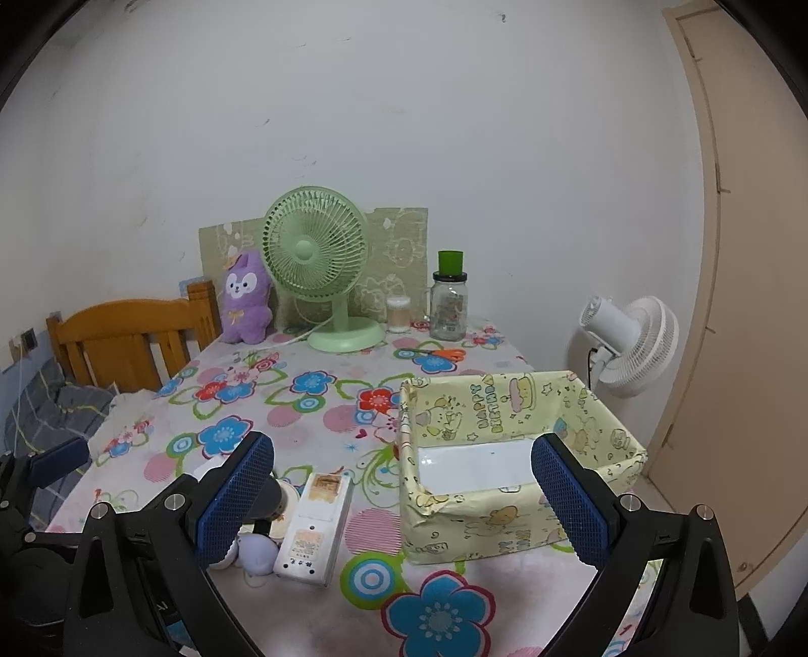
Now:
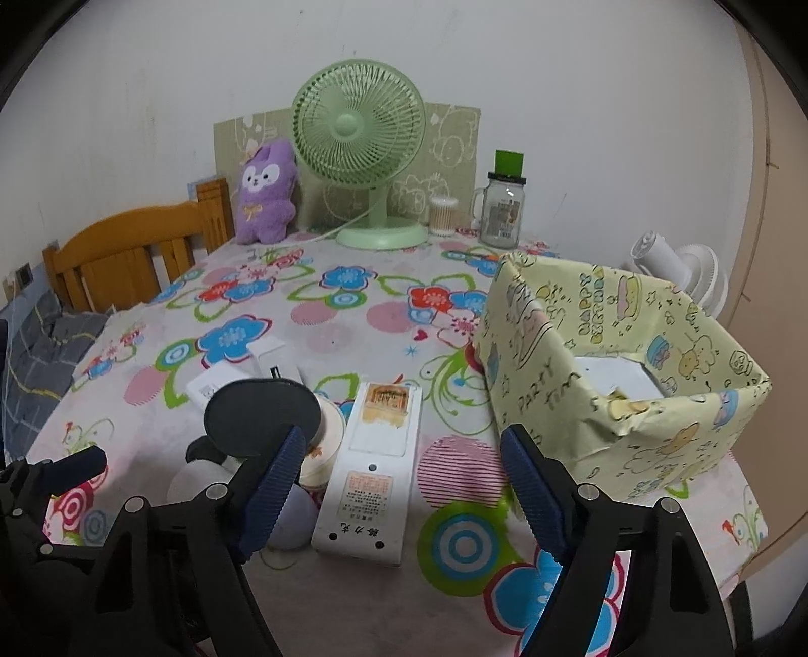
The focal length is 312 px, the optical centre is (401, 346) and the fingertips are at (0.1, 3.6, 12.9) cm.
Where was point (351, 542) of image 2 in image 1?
[295, 570]
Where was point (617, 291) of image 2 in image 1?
[509, 391]
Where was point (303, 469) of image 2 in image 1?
[272, 527]
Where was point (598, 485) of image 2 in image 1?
[452, 545]
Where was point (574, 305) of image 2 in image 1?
[469, 408]
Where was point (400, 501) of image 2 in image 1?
[327, 548]
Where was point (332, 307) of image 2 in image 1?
[298, 411]
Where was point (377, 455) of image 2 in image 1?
[316, 520]
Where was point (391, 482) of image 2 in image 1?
[322, 536]
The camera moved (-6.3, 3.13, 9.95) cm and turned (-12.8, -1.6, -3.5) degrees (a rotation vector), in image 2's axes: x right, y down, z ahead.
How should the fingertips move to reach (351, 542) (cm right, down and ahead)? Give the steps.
Match in image 1: (295, 570)
Lens distortion: too large to triangulate
Estimated depth ≈ 12.5 cm
Right of the camera ≈ -2.4 cm
Down from the camera ≈ 9.3 cm
From the fingertips = (right, down, depth) - fingertips = (-2.4, 9.3, 12.5) - (0.1, 3.6, 12.9) = (-2.5, 5.7, -0.4) cm
If I closed now, would that point be between the fingertips? no
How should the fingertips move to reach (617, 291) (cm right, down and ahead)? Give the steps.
Match in image 1: (509, 391)
Lens distortion: too large to triangulate
Estimated depth ≈ 21.8 cm
Right of the camera ≈ 18.5 cm
Down from the camera ≈ -4.7 cm
From the fingertips = (right, down, depth) - fingertips = (18.5, -4.7, 21.8) - (0.1, 3.6, 12.9) = (18.4, -8.3, 8.9) cm
If I closed now, would that point be between the fingertips? no
